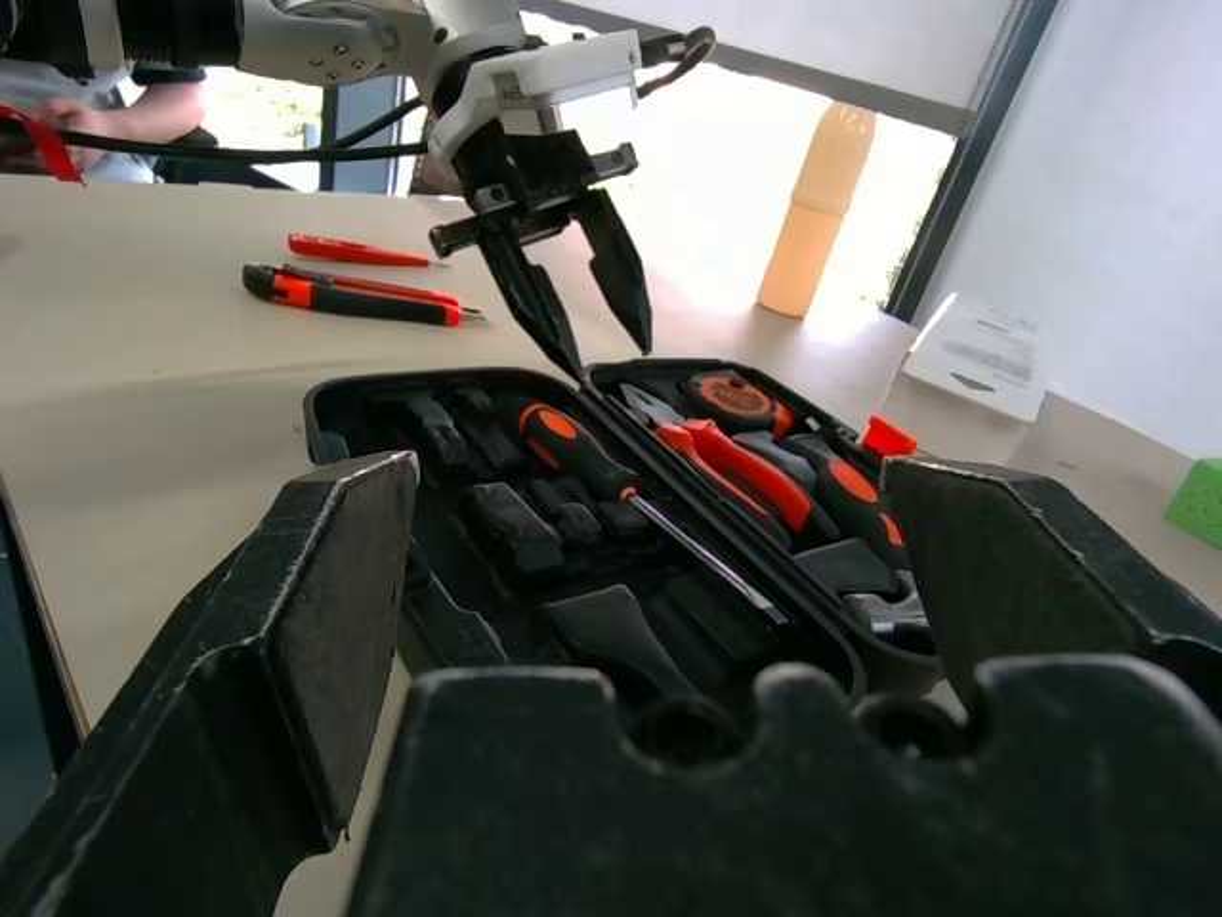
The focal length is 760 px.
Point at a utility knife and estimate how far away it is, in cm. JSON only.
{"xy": [344, 295], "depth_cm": 45.8}
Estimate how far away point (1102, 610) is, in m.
0.061
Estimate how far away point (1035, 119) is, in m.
0.798
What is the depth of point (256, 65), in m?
0.311
